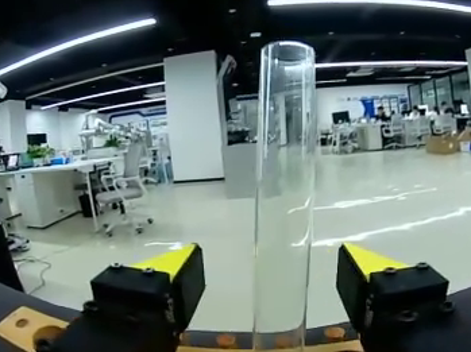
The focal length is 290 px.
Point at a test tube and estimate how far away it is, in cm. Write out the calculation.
Position in the image: (288, 80)
Opposite edges: (255, 216), (310, 219)
Apparent size = √((310 − 255)² + (219 − 216)²) = 55 px
True size ≈ 1.8 cm
Distance from the camera = focal length × true size / apparent size = 290 × 1.8 / 55 = 9.5 cm
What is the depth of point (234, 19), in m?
3.888
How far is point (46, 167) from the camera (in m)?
2.538
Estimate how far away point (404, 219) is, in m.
2.415
